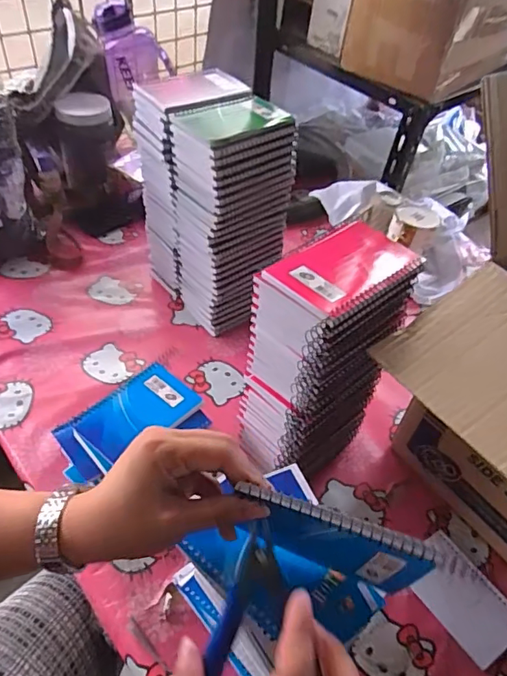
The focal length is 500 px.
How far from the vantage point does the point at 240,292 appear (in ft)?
2.49

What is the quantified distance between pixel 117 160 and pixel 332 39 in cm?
52.5

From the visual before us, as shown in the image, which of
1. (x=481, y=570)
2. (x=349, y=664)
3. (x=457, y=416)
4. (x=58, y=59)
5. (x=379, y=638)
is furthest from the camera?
(x=58, y=59)

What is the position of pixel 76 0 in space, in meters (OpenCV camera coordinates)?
(-0.328, -0.605, 1.053)

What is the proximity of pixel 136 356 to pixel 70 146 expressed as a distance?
474 millimetres

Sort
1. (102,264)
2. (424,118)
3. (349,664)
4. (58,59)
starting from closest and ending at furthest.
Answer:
(349,664)
(102,264)
(58,59)
(424,118)

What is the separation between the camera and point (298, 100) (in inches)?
59.95

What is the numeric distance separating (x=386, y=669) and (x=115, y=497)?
1.180ft

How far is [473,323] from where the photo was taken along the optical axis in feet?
1.43

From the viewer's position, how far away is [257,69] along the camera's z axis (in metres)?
1.31

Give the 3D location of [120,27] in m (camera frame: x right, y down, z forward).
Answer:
(-0.249, -0.558, 1.050)

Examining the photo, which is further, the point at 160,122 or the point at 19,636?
the point at 160,122

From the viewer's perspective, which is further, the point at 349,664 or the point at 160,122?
the point at 160,122

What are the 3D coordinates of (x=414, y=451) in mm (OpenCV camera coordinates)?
(202, 148, 617)

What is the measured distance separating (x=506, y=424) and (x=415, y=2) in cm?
90.3

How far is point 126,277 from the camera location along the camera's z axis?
0.87 m

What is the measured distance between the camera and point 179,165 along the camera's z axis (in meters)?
0.67

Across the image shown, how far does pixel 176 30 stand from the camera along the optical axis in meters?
1.23

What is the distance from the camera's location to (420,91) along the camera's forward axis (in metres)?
1.06

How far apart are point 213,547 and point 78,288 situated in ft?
1.94

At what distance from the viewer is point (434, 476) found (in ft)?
2.00

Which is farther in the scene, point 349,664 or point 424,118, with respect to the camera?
point 424,118
